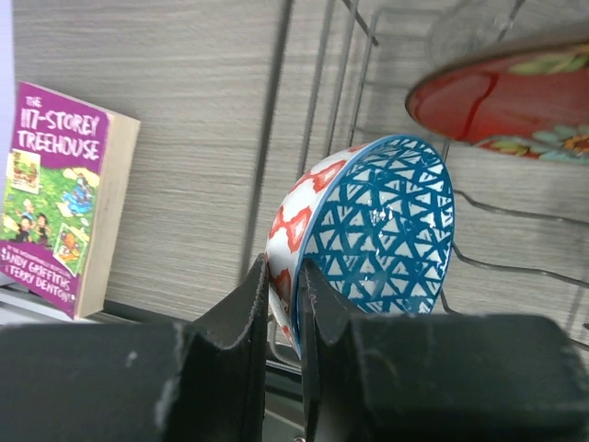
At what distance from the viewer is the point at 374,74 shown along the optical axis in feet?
0.83

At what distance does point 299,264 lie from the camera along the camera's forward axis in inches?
5.07

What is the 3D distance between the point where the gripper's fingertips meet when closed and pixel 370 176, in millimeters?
72

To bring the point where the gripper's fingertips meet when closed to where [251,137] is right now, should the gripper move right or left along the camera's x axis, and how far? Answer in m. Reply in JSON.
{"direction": "left", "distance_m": 0.032}

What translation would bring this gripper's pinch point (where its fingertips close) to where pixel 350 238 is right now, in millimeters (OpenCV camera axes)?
(33, -10, 46)

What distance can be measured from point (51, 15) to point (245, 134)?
0.24m

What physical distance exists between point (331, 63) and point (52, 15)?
11.30 inches

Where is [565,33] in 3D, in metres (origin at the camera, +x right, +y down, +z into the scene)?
(0.080, -0.056, 0.105)

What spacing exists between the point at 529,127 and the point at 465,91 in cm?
6.4

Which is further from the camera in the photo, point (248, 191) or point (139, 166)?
point (139, 166)

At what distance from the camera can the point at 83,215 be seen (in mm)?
322

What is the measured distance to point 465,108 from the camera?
0.17 meters

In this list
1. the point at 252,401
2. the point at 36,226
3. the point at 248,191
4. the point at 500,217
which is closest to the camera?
the point at 252,401

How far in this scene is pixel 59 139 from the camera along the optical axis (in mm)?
326

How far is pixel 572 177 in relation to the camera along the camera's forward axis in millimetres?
219

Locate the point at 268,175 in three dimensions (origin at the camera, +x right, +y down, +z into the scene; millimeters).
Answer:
(-22, -38, 288)

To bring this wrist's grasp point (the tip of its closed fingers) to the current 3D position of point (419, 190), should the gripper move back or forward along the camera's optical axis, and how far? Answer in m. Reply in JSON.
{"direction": "forward", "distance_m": 0.047}

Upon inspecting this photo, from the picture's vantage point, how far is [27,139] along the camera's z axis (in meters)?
0.34

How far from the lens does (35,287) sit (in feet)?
1.17

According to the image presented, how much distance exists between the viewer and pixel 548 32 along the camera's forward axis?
0.11 metres

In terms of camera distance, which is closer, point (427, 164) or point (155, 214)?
point (427, 164)

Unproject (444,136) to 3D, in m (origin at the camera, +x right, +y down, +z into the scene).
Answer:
(0.092, -0.053, 0.223)

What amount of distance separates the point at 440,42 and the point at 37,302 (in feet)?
1.51

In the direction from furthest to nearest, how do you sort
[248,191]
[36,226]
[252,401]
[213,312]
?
[36,226], [248,191], [213,312], [252,401]

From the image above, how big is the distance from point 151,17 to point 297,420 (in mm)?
364

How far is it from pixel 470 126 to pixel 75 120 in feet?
1.03
